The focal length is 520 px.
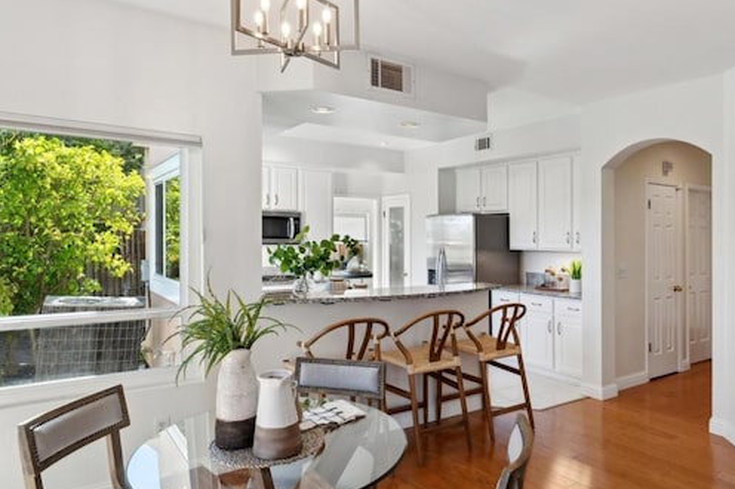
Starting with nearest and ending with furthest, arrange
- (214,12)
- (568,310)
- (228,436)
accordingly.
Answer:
(228,436) → (214,12) → (568,310)

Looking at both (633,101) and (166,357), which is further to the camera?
(633,101)

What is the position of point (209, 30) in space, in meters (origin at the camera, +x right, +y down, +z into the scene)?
(-0.93, -1.27, 3.13)

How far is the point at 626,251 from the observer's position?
4893 mm

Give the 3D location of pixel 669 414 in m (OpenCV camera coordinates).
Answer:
(2.51, 1.41, 4.22)

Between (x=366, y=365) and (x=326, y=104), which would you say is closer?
(x=366, y=365)

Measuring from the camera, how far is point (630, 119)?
171 inches

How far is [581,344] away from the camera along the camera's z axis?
16.4 feet

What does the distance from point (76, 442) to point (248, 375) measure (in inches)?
26.6

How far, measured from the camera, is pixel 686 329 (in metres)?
5.57

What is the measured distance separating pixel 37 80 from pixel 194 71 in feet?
2.58

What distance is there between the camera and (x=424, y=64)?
3.66 m

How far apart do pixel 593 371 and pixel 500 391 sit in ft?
2.85

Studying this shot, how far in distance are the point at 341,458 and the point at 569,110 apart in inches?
175

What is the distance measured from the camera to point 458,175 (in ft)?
22.5

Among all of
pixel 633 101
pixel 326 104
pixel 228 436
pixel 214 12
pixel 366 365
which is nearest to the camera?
pixel 228 436

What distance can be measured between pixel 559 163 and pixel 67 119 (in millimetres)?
4521

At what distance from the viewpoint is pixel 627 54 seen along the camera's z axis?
345 cm

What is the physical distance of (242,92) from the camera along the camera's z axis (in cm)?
324

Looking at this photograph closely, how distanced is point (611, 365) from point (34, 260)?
4.57 m

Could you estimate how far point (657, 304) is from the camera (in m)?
5.23

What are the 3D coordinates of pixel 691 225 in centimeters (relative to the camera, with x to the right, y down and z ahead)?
(363, -21, 566)

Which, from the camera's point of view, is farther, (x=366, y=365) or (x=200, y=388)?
(x=200, y=388)
